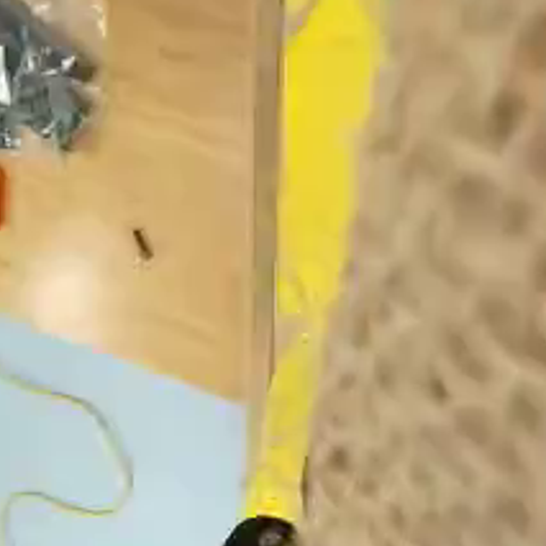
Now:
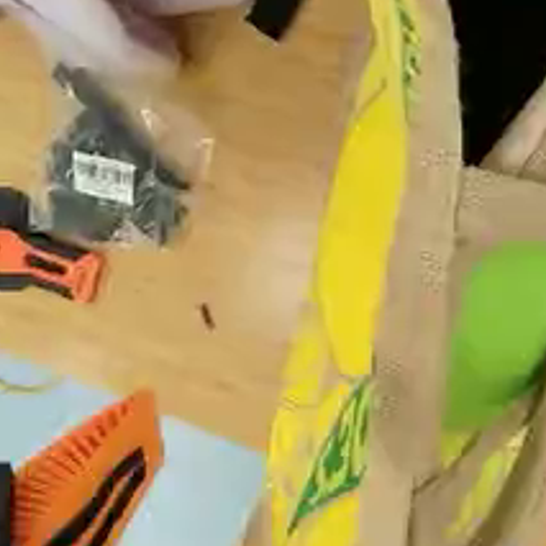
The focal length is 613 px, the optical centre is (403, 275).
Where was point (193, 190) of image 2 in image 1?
[96, 78]
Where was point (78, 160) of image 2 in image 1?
out of view
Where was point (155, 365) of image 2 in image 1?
[90, 301]
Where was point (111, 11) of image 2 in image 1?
out of view
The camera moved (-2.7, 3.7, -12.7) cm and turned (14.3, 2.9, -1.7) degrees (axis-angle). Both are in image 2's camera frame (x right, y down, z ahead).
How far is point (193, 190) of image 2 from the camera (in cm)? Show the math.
Match in image 1: (96, 78)
Lens distortion: small
With the camera's turn undone = (96, 78) rotated by (-14.3, -2.9, 1.7) degrees = (76, 225)
Parallax in x = 76 - 193 = -117 px
Pixels from centre = 76 - 403 = -327 px
Depth = (focal length * move right - pixels from centre * move ahead) / parallax = (613 * (-2.7) - (-327) * (-12.7)) / (-117) = (-1655.1 - 4152.9) / (-117) = -5808 / (-117) = 49.6 cm
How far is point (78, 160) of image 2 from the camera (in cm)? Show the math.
Match in image 1: out of view, so can't triangulate
Estimated depth: about 47.5 cm
